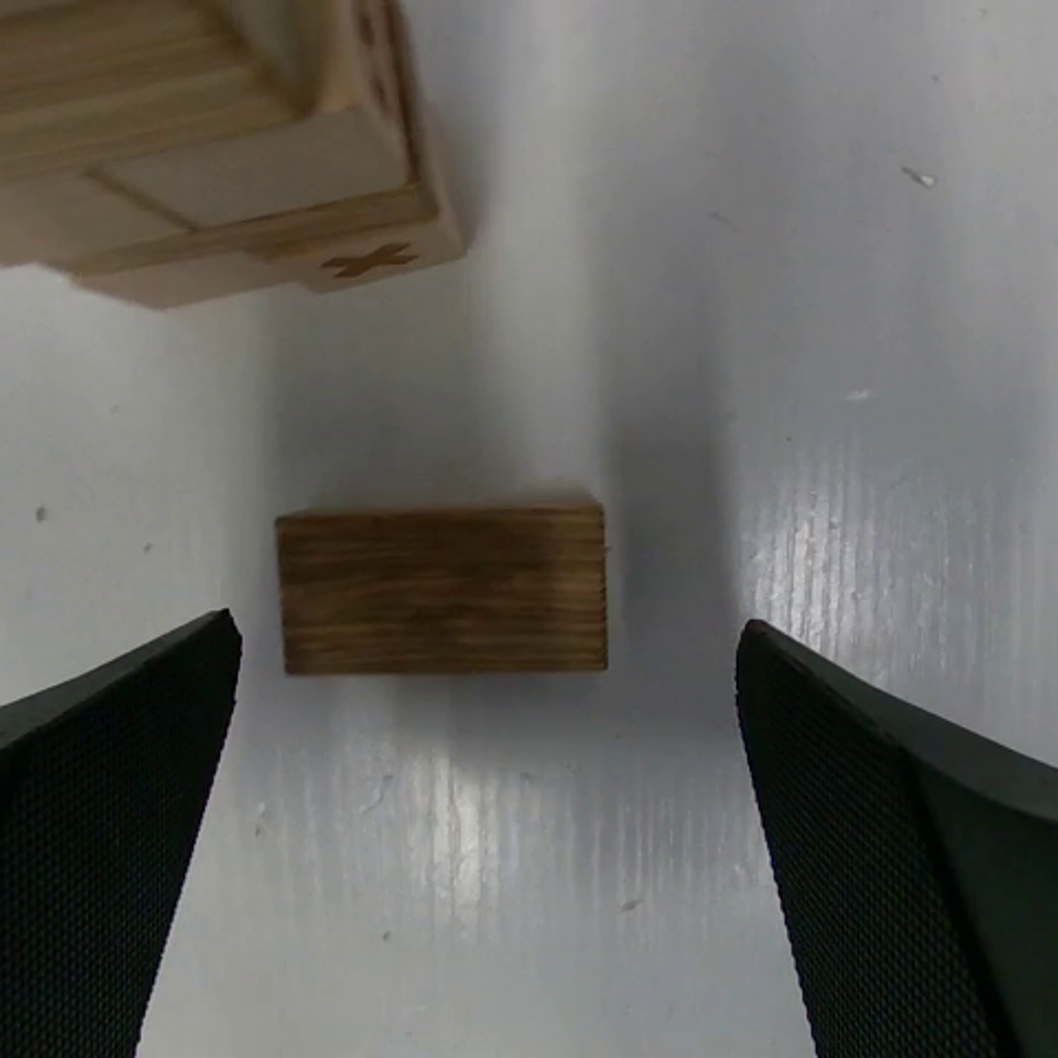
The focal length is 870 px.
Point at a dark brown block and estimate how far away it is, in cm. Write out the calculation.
Pixel: (488, 589)
Endpoints: (283, 599), (605, 586)
Span in pixels = √((605 − 283)² + (599 − 586)²) = 322 px
Actual span ≈ 5.8 cm
Depth = focal length × actual span ÷ span in pixels = 870 × 5.8 ÷ 322 = 15.7 cm
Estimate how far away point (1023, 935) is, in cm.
6.4
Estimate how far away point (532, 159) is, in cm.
15.8
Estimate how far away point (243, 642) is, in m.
0.172
